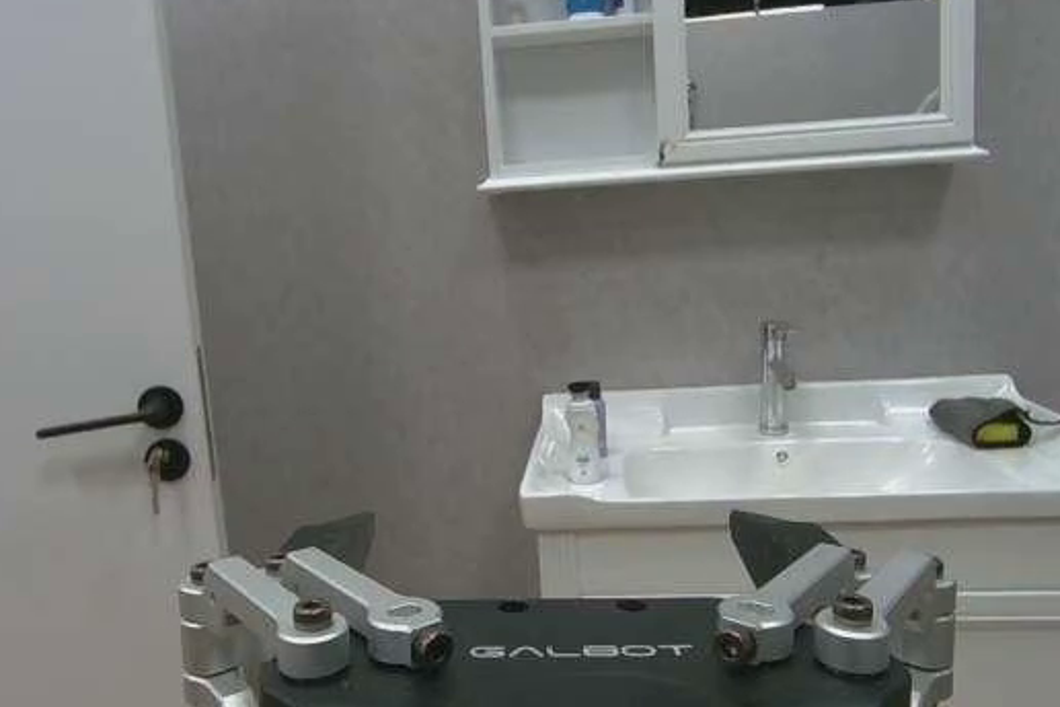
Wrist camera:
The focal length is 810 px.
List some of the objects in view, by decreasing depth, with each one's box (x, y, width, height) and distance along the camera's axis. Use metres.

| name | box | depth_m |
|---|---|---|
| silver faucet | [758, 321, 39, 115] | 1.296 |
| white bottle | [565, 395, 39, 90] | 1.106 |
| black door handle | [37, 386, 148, 54] | 0.916 |

